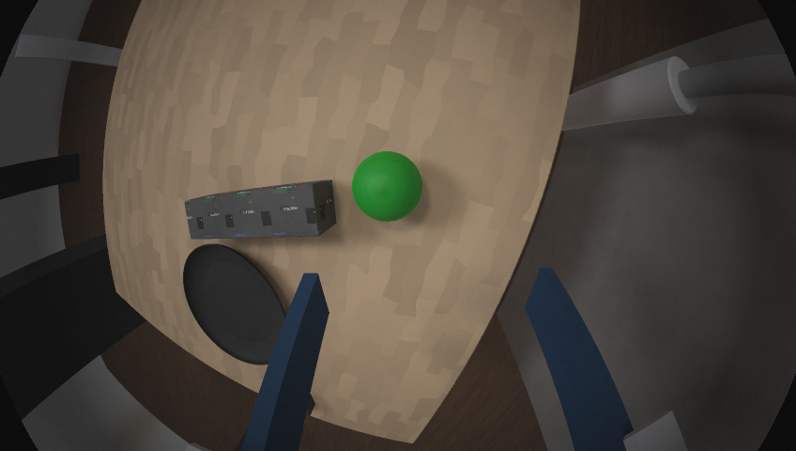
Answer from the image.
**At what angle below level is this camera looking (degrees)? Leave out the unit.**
75

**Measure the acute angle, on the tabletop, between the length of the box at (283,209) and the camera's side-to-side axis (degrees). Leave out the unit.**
4

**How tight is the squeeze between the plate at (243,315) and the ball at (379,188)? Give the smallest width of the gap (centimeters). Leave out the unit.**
16.5

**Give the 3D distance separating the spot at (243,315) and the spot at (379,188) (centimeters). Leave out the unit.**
31.1

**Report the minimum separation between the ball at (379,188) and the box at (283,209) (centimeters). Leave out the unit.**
3.3

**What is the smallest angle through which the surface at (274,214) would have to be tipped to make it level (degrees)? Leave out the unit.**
0

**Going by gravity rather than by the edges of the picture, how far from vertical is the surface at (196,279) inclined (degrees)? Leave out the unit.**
71

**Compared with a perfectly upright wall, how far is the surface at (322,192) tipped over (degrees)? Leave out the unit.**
0

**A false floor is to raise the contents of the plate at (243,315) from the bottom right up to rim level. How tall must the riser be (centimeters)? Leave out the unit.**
2.0

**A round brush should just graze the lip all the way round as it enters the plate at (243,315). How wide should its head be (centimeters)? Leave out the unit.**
20.7

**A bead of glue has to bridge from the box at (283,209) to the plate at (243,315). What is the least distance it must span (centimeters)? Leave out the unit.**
1.6

